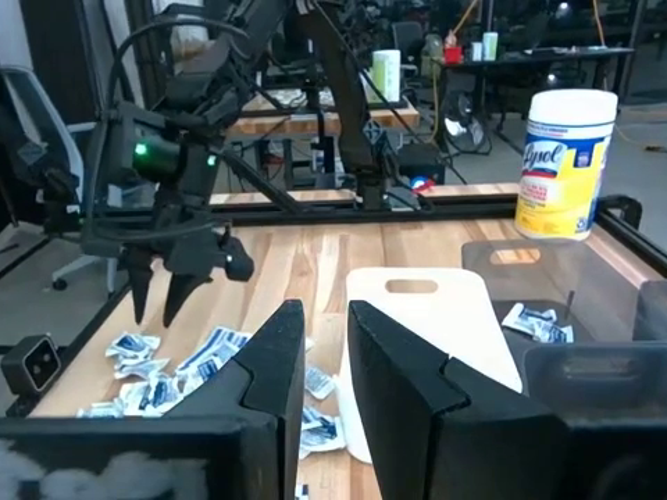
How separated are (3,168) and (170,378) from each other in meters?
3.143

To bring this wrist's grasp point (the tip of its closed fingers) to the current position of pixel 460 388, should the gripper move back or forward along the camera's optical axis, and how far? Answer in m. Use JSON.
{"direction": "back", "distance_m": 0.041}

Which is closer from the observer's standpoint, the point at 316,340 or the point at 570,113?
the point at 316,340

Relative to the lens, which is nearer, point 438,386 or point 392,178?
point 438,386

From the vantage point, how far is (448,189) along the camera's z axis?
90.5 cm

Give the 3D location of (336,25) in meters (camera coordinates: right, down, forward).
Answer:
(0.004, -0.303, 0.610)

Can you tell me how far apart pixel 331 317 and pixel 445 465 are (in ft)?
1.630

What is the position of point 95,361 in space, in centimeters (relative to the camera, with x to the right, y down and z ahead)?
(-26.7, 12.5, 48.2)

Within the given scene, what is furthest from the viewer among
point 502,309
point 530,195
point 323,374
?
point 530,195

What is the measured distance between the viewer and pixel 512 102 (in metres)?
4.276

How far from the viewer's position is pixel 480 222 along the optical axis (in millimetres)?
793

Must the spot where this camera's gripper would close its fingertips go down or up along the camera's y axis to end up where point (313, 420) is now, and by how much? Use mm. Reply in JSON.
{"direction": "down", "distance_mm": 135}

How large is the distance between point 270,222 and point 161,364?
0.395 metres

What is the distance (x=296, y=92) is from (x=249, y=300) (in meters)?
1.723

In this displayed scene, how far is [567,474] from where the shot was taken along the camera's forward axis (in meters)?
0.041

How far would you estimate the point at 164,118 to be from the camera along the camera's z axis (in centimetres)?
41.3

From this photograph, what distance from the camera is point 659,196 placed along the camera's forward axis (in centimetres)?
305.1

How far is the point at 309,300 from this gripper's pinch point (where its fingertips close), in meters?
0.487

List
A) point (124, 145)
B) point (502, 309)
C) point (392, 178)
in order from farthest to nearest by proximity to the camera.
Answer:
point (392, 178) → point (502, 309) → point (124, 145)

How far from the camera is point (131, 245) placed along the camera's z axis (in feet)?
1.426

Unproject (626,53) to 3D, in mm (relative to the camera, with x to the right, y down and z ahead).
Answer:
(2524, -1706, 4115)

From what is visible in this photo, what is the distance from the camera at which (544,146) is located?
66.2 centimetres

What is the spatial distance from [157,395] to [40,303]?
2107 millimetres

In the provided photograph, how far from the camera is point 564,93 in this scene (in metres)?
0.663

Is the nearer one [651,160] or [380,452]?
[380,452]

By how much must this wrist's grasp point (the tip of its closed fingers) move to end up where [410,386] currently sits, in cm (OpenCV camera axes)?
(1.1, 0.3, -3.8)

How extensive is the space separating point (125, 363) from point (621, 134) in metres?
4.929
